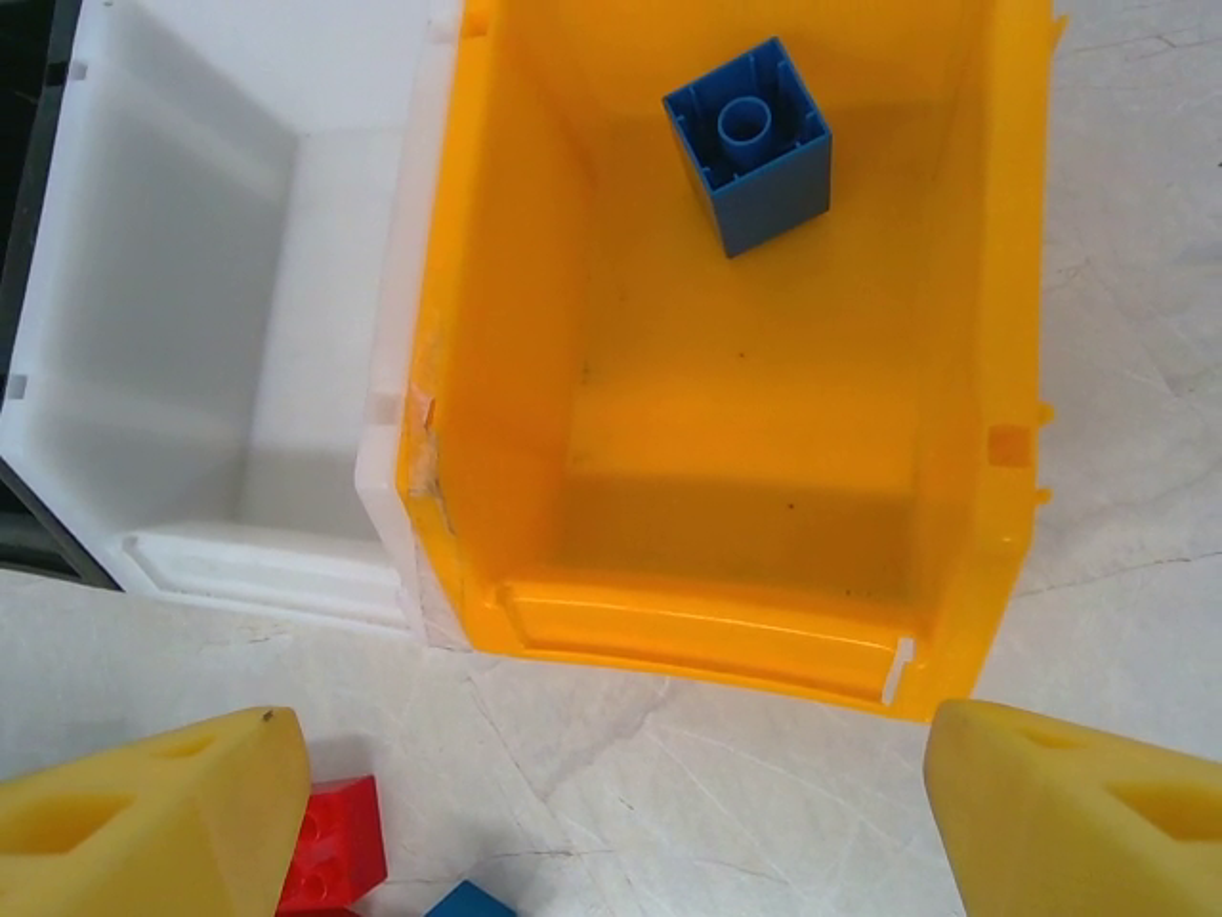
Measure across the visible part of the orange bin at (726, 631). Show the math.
Real size ≈ 11.9 cm
Opposite edges: (415, 323), (1036, 364)
Apparent size = √((1036 - 415)² + (364 - 323)²) = 622 px
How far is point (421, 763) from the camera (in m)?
0.23
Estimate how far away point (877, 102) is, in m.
0.21
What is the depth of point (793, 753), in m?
0.20
